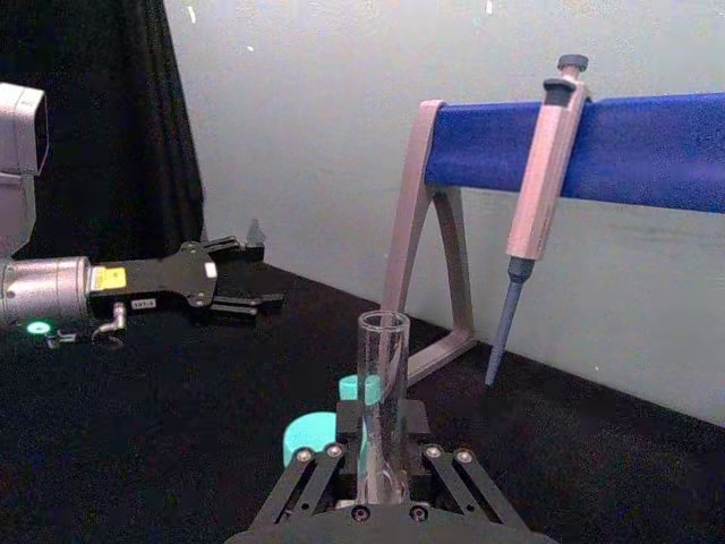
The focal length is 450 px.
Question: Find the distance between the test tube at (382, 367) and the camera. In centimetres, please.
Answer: 13.8

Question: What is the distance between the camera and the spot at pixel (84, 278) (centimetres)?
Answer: 33.9

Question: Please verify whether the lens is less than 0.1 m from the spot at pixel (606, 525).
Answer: no

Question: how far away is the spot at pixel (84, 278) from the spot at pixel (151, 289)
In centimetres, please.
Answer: 4.8

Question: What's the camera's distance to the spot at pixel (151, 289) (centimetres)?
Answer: 35.5

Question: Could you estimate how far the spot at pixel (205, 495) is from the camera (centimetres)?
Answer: 31.3

